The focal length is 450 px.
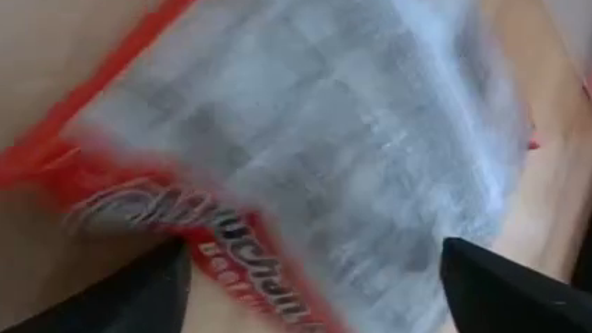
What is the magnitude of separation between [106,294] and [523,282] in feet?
0.24

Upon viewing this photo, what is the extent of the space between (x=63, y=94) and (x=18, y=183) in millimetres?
18

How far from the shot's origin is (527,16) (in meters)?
0.19

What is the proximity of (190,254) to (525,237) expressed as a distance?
18.3 centimetres

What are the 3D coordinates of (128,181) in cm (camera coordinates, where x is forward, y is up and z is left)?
(8.4, -0.3, 3.1)

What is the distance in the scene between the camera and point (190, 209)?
0.09 metres

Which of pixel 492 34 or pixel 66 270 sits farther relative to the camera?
pixel 492 34

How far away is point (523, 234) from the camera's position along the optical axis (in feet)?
0.72

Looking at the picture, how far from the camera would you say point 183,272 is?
0.10 m

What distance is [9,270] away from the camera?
0.265ft

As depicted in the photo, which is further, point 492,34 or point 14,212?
point 492,34

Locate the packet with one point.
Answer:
(296,162)

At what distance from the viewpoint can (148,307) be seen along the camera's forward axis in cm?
7.8

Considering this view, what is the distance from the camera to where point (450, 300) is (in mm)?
103

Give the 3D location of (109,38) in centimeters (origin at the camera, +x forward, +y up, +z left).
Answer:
(8.8, 2.5, 3.7)

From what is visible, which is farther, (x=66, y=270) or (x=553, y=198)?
(x=553, y=198)

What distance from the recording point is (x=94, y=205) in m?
0.09

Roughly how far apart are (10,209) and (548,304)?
9.4 cm
